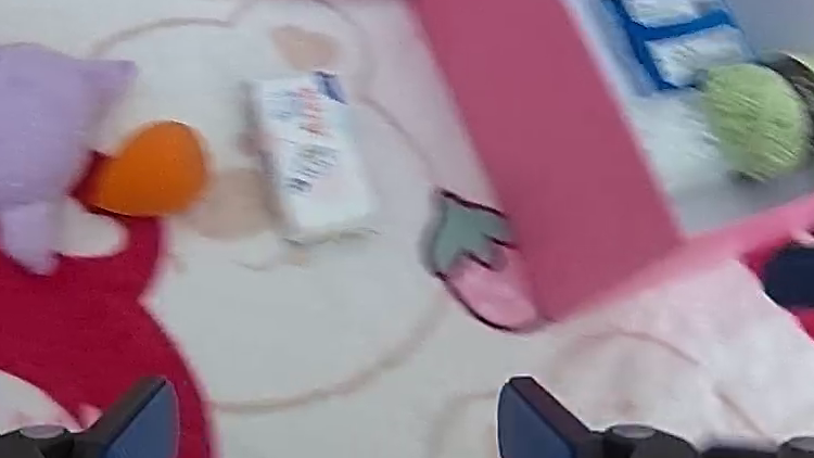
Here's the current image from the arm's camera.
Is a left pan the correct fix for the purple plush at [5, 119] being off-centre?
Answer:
yes
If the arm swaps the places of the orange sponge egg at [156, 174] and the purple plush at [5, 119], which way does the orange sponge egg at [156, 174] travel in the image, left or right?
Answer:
left
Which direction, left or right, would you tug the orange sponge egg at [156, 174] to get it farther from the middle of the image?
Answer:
left
